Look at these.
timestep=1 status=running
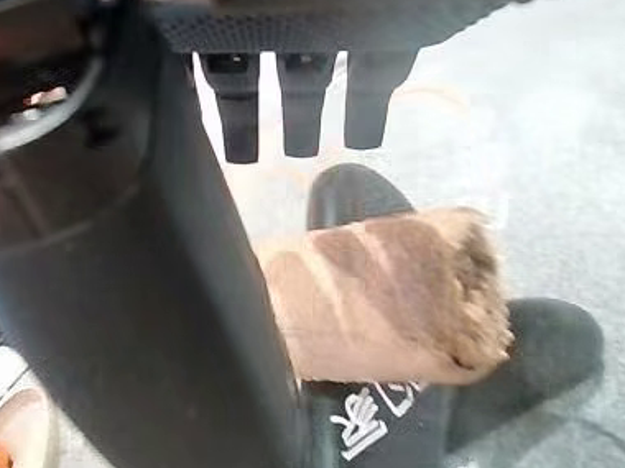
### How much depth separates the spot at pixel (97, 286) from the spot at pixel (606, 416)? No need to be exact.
446 mm.

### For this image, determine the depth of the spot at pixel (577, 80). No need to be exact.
722 mm.

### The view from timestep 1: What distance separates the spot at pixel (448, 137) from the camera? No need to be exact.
828 mm.

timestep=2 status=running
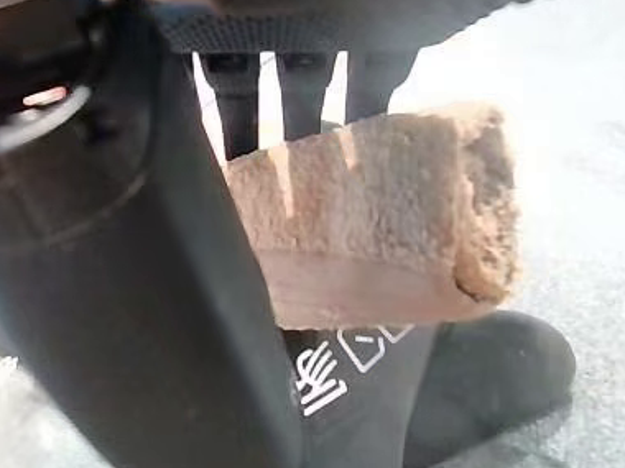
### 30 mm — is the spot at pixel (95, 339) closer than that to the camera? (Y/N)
N.

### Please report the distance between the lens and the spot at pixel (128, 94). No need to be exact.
60 mm.

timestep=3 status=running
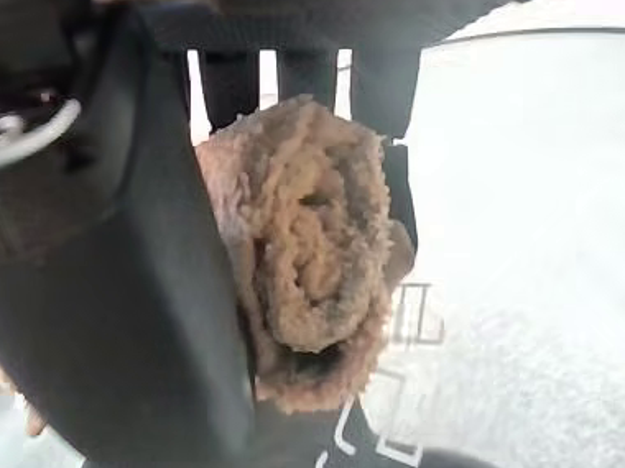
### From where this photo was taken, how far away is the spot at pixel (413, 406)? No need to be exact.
525 mm.

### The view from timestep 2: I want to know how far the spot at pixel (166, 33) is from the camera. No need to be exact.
68 mm.

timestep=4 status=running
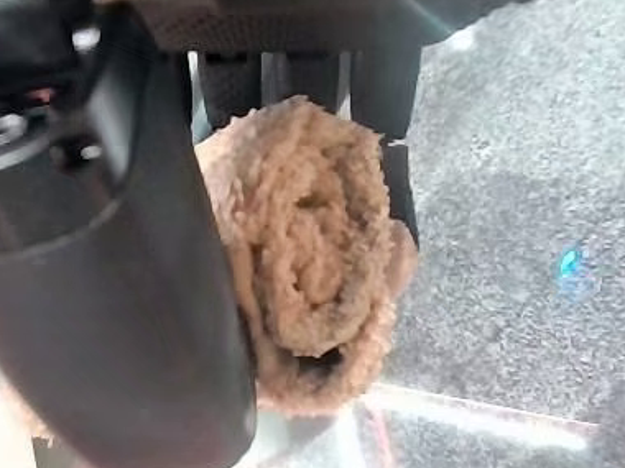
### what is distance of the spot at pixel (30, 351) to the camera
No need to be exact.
66 mm.

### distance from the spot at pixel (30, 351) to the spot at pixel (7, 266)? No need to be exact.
15 mm.

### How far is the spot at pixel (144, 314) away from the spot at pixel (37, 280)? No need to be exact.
15 mm.

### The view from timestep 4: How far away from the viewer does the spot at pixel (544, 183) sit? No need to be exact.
487 mm.

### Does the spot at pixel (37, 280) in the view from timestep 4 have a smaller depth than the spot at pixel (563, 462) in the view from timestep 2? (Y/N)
Y.

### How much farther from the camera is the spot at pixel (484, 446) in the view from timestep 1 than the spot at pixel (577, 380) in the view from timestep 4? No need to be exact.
96 mm.

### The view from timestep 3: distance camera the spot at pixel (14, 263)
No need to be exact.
58 mm.

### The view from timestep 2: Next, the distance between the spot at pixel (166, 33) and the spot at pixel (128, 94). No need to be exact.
14 mm.

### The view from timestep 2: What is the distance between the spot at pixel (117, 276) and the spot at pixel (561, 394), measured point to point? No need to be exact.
510 mm.

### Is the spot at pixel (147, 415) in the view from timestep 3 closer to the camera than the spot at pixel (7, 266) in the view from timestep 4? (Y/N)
N.

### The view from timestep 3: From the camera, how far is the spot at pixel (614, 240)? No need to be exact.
572 mm.

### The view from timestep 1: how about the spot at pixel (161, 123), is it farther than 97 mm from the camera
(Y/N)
N.

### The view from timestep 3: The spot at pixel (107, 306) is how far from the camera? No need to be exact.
67 mm.

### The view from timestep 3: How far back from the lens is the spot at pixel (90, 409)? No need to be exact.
78 mm.

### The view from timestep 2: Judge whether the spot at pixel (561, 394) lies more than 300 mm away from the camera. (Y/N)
Y.

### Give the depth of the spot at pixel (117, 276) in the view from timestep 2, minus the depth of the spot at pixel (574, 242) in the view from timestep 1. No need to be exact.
-540 mm.

